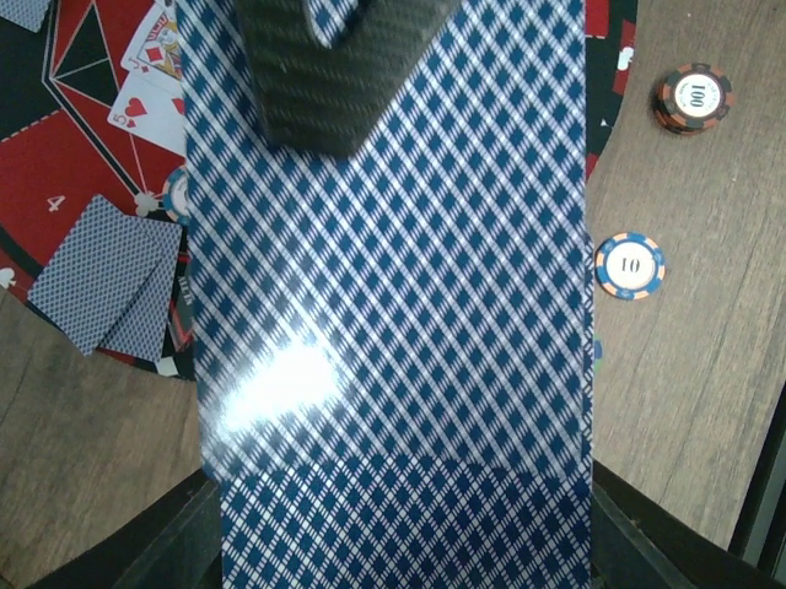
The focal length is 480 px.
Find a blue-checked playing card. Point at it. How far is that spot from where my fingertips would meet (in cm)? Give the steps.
Where the fingertips would meet: pixel (401, 473), depth ~ 9.5 cm
Blue-checked playing card: pixel (394, 295), depth ~ 7.2 cm
Ahead = object depth - fingertip depth = 7.2 - 9.5 = -2.3 cm
Right of the fingertips ~ -0.1 cm
Down from the fingertips ~ -3.5 cm
Total distance = sqrt(ahead**2 + right**2 + down**2) = sqrt((-2.3)**2 + (-0.1)**2 + (-3.5)**2) = 4.2 cm
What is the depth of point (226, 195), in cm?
7.2
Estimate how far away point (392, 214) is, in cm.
7.1
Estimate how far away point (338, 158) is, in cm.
7.0
